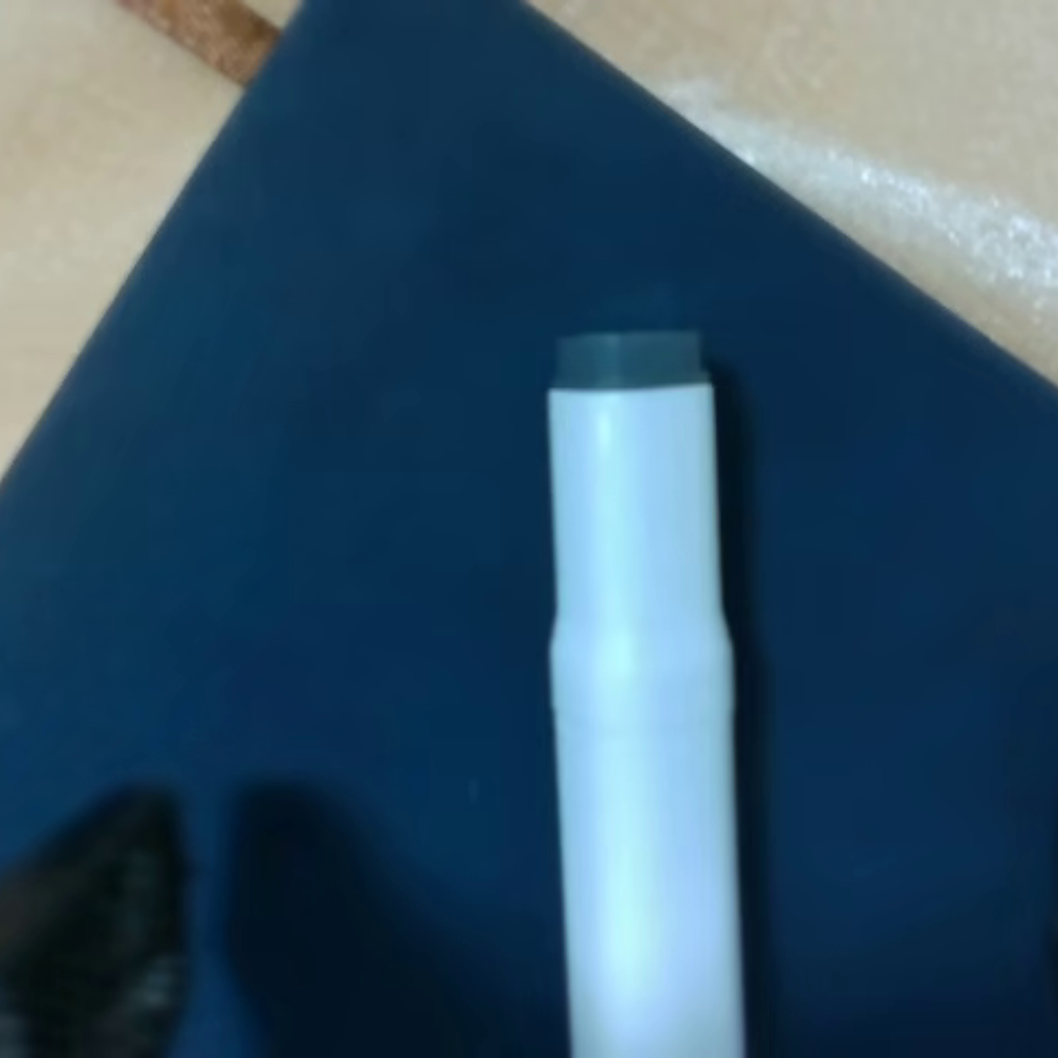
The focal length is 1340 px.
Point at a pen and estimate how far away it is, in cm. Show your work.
Pixel: (635, 706)
Edge pixels: (551, 700), (736, 692)
Size in the image = sqrt((736 - 551)**2 + (700 - 692)**2) = 185 px
Physical size ~ 1.9 cm
Depth = focal length * physical size / size in the image = 1340 * 1.9 / 185 = 13.8 cm
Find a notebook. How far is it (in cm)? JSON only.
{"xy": [309, 552], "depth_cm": 15.0}
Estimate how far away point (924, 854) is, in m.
0.16
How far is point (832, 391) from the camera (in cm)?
15.5
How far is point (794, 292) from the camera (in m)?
0.15
